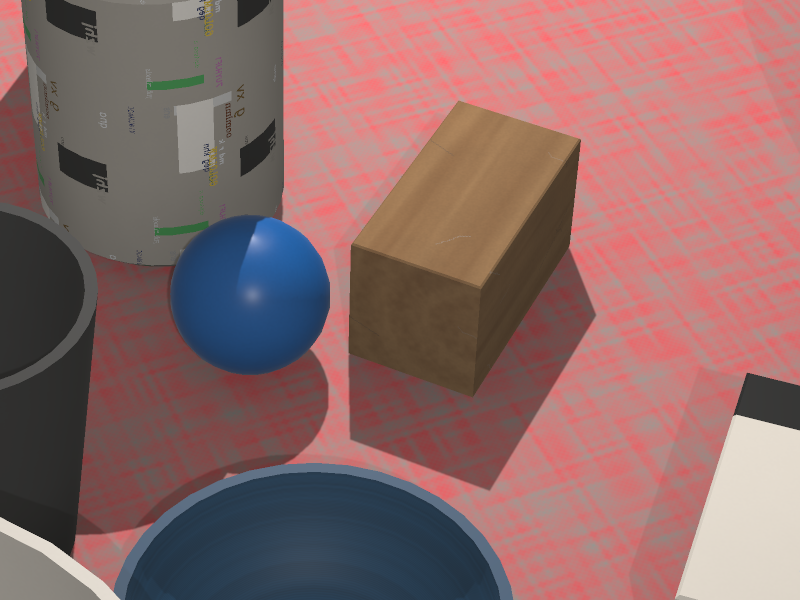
Are the camera and the ball at (250, 294) separated by more than 30 inches? no
Estimate the true distance between the ball at (250, 294) and the block at (462, 247). Measure in inches. approx. 2 inches
Find the real distance, not the image one, between the surface at (58, 104) and the surface at (414, 519). Measure in inches. approx. 6 inches
